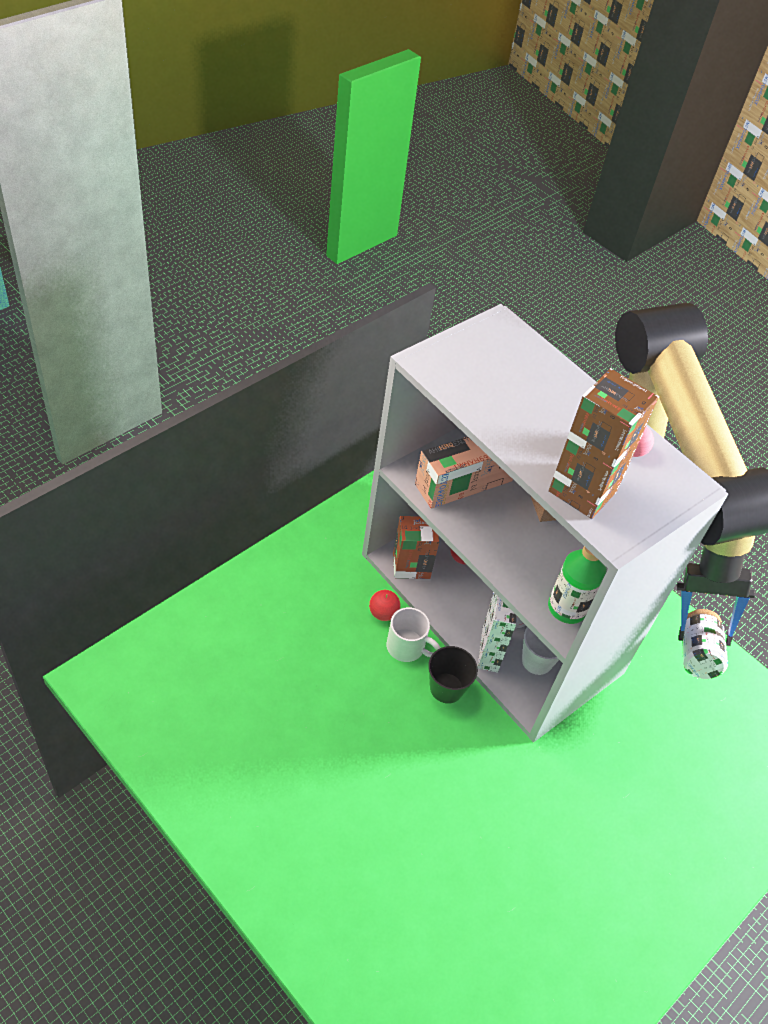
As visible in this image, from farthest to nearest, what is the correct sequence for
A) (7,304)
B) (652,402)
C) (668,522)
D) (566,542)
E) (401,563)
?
(7,304), (401,563), (566,542), (668,522), (652,402)

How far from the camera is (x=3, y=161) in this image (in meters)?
2.325

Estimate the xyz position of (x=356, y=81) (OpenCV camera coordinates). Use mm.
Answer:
(-90, -1415, 3322)

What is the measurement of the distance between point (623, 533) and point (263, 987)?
145.8 centimetres

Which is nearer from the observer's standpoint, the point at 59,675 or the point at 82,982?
the point at 59,675

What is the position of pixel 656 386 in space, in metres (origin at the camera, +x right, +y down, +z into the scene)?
(0.457, -0.210, 1.694)

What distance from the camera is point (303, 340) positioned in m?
3.601

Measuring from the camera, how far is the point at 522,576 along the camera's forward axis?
1704 millimetres

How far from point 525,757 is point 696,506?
22.98 inches

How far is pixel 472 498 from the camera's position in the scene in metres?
1.800

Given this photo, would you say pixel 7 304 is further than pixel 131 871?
Yes

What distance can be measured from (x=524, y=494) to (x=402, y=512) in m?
0.284

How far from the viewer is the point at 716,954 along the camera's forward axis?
2413mm

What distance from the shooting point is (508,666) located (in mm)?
1899

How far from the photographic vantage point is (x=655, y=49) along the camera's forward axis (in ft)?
11.561

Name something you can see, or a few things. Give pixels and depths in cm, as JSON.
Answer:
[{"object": "cup", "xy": [451, 673], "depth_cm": 188.5}]

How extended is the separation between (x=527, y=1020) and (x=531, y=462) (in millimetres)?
845

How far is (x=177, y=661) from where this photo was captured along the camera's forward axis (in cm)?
185.0
